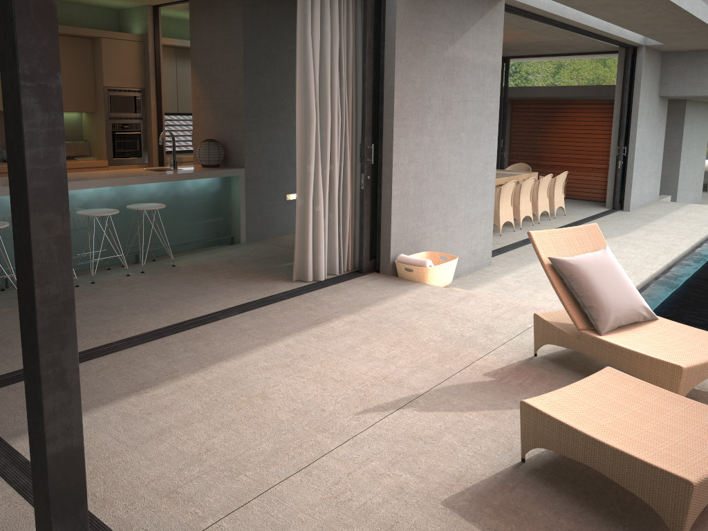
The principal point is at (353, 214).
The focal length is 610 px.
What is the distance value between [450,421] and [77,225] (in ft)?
14.2

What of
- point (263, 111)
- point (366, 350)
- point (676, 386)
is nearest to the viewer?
point (676, 386)

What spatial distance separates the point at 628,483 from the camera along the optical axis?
238 cm

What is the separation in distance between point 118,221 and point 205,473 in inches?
162

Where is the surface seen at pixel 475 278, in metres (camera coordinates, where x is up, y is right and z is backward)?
(-0.75, 1.42, -7.14)

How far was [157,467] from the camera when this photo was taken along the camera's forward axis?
2735 millimetres

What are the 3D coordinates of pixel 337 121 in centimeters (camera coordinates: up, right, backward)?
(86, -16, -569)

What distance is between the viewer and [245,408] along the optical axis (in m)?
3.29

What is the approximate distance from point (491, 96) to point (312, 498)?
18.7 feet

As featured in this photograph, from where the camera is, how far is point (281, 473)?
8.88ft

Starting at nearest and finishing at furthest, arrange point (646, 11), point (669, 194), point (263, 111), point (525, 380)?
point (525, 380)
point (263, 111)
point (646, 11)
point (669, 194)

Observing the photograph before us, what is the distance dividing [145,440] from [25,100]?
6.13 feet

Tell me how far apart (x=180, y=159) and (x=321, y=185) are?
4.01 m

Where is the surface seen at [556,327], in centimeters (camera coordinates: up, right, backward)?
(-72, 129, -389)

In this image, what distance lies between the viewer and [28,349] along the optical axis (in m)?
1.90

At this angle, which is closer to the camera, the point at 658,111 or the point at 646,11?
the point at 646,11

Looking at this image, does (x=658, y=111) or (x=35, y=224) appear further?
(x=658, y=111)

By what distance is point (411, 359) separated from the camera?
3980mm

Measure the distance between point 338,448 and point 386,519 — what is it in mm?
553

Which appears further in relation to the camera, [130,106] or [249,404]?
[130,106]

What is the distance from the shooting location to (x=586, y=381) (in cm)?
304

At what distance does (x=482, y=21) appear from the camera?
6890 millimetres

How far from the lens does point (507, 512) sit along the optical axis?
246cm
